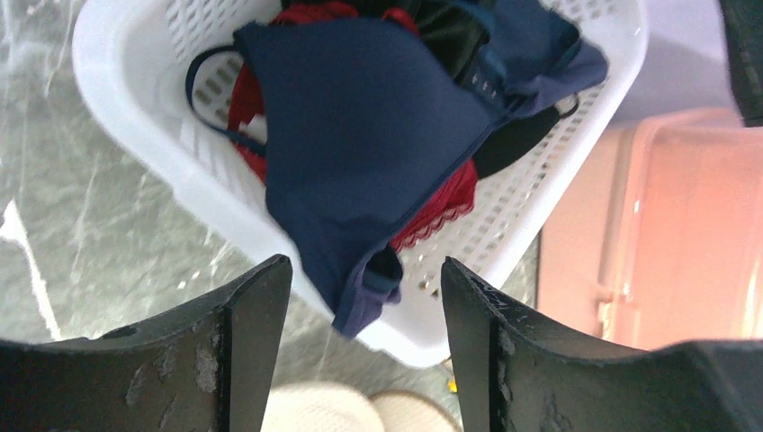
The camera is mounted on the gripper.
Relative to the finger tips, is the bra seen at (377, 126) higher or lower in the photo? higher
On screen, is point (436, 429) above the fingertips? no
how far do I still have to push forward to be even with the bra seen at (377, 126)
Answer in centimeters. 10.1 centimeters
